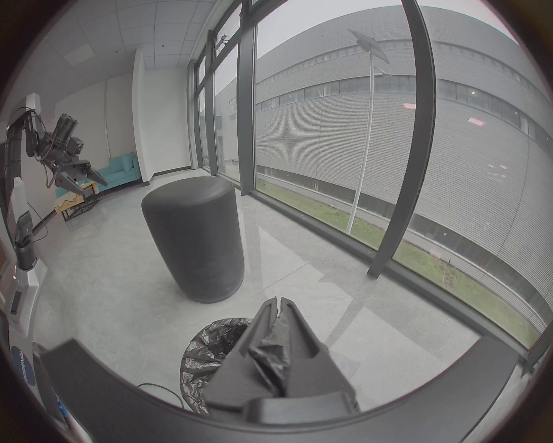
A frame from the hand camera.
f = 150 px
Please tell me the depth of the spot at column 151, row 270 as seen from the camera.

It's about 660 mm away.

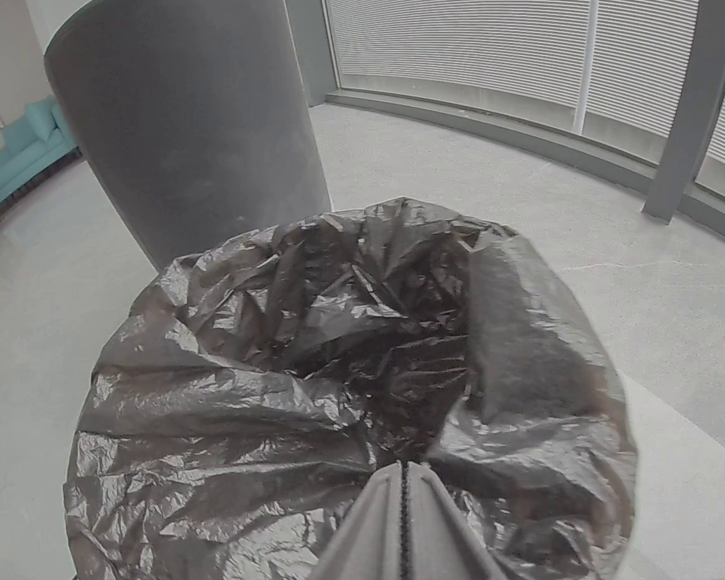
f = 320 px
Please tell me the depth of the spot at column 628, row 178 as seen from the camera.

It's about 554 mm away.

